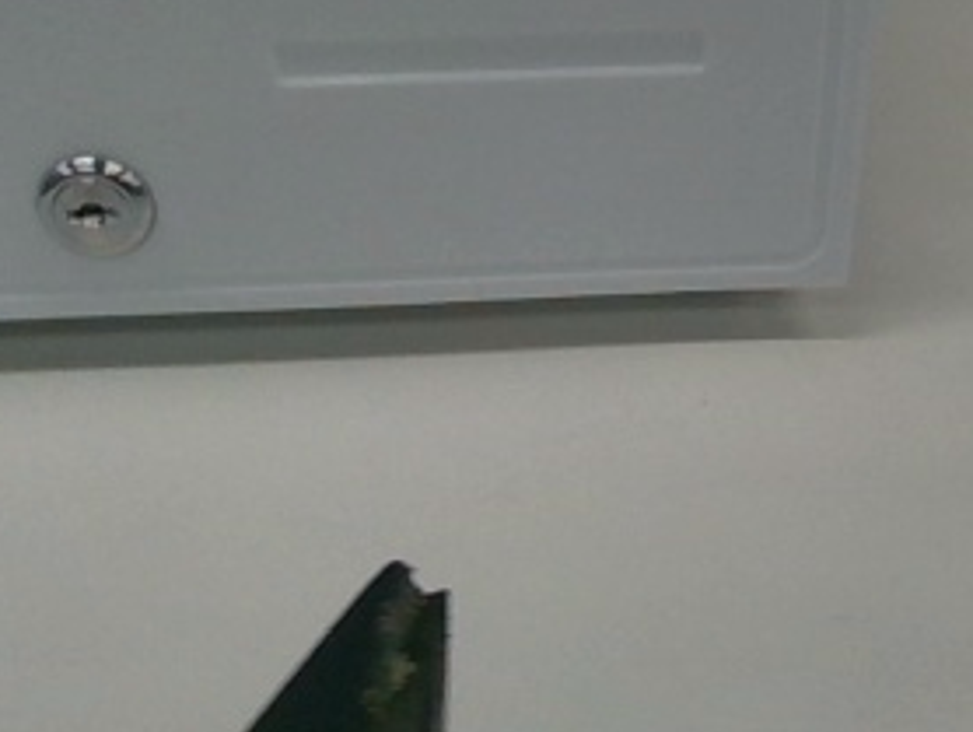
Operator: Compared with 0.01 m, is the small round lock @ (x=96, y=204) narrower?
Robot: No.
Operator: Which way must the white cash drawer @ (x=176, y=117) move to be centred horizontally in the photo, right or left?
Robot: Right.
